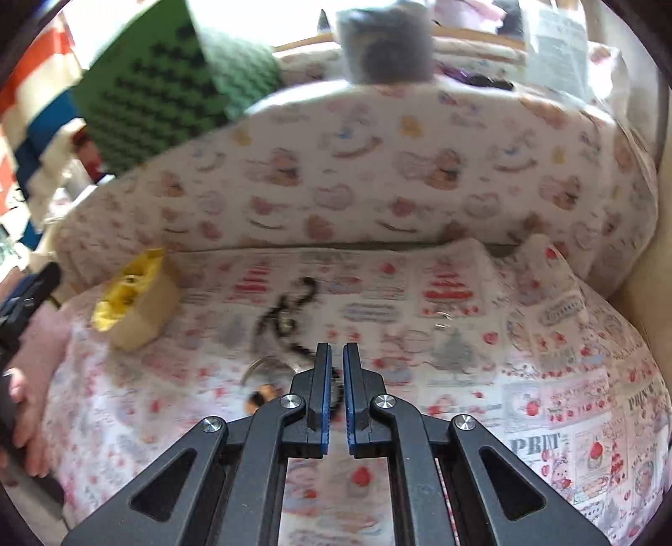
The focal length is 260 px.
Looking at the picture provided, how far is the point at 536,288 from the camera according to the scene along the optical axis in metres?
0.176

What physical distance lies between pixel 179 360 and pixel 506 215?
0.330 meters

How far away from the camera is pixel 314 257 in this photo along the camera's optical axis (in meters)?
0.256

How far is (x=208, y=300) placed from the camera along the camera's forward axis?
9.36 inches

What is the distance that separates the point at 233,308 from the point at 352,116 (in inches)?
7.52

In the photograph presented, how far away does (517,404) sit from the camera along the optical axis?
4.62 inches

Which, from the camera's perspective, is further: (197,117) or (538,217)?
(538,217)

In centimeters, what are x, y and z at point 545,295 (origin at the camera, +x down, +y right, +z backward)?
(1.7, 17.7, -16.5)

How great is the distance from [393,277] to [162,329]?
0.235 meters

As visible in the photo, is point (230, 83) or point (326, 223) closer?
point (230, 83)

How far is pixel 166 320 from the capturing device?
22.0 cm

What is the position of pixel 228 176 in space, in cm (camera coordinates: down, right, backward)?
(-9.2, -10.1, -21.8)

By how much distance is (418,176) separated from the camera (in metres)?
0.194

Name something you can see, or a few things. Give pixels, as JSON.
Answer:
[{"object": "dark bead chain", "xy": [286, 317]}]

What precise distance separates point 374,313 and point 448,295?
6.2 centimetres

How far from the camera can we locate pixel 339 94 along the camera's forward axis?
156 mm

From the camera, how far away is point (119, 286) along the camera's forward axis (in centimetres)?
23.4

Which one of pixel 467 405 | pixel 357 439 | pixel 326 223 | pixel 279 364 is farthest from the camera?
pixel 326 223
